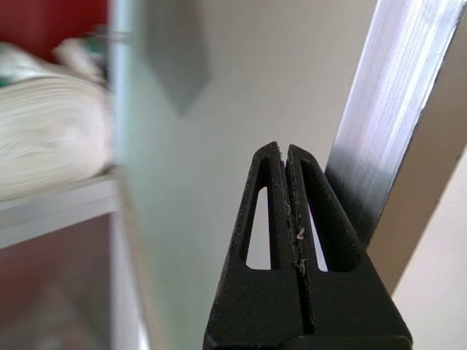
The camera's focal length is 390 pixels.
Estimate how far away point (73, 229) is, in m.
0.724
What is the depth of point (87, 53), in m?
0.682
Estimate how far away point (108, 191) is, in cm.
74.3
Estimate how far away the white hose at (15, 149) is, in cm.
66.2
